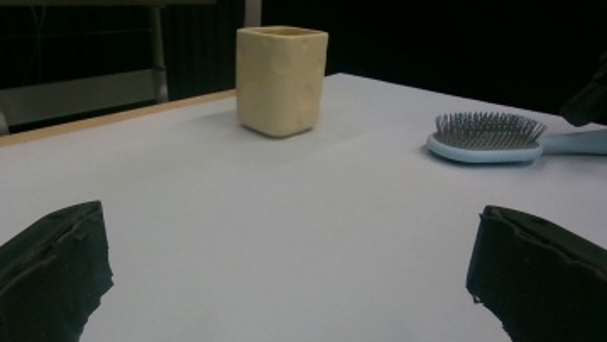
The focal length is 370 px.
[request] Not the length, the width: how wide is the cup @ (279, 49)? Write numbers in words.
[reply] ten centimetres
